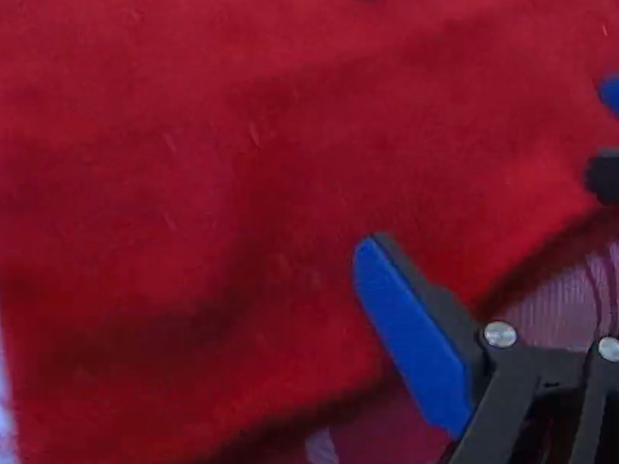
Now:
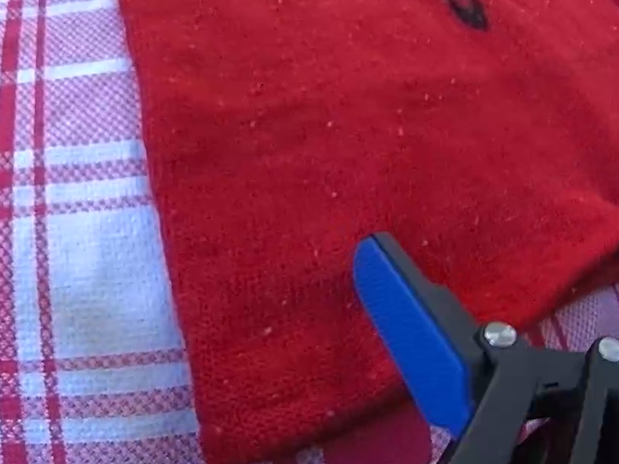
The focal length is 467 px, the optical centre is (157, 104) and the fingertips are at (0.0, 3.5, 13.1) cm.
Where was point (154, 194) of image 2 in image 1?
out of view
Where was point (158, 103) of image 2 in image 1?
out of view
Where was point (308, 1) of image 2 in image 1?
[170, 8]
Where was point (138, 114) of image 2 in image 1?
out of view
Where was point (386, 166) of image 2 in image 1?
[242, 178]
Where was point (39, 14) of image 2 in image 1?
out of view
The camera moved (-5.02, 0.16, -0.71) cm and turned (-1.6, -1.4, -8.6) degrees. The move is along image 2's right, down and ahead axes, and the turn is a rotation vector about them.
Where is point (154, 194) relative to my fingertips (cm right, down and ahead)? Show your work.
Match in image 1: out of view, so can't triangulate
Depth by eye ≈ 13.6 cm
Right of the camera = (x - centre x) * depth / focal length = (154 - 157) * 13.6 / 467 = -0.1 cm
Down from the camera = (y - centre y) * depth / focal length = (194 - 104) * 13.6 / 467 = 2.6 cm
Offset = (right, down, depth) - fingertips = (-0.1, 2.6, 13.6) - (0.0, 3.5, 13.1) = (-0.1, -0.9, 0.5) cm
Between the fingers? maybe
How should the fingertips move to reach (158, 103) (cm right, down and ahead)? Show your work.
Match in image 1: out of view, so can't triangulate
Depth by eye ≈ 15.5 cm
Right of the camera = (x - centre x) * depth / focal length = (158 - 157) * 15.5 / 467 = 0.0 cm
Down from the camera = (y - centre y) * depth / focal length = (103 - 104) * 15.5 / 467 = 0.0 cm
Offset = (right, down, depth) - fingertips = (0.0, 0.0, 15.5) - (0.0, 3.5, 13.1) = (0.0, -3.5, 2.4) cm
Between the fingers? no
